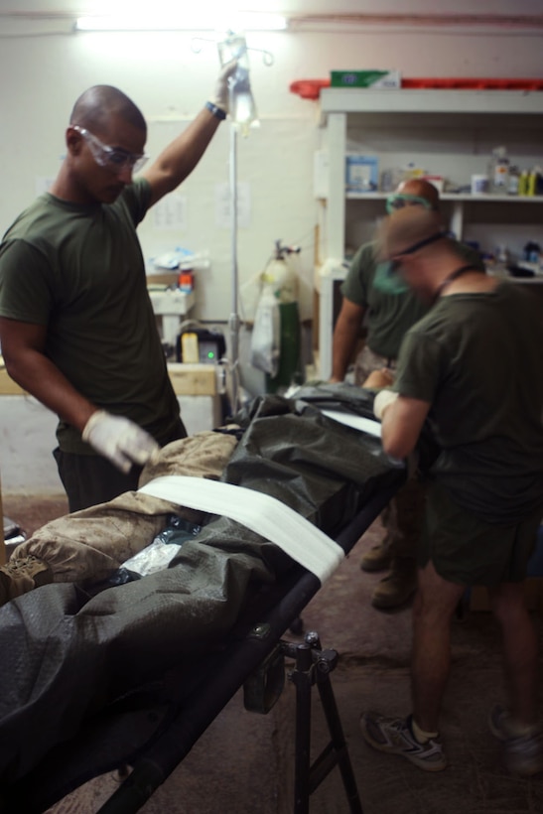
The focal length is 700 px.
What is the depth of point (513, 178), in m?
3.46
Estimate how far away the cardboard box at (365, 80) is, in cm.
322.5
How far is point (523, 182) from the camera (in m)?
3.46
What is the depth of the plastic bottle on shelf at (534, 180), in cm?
343.8
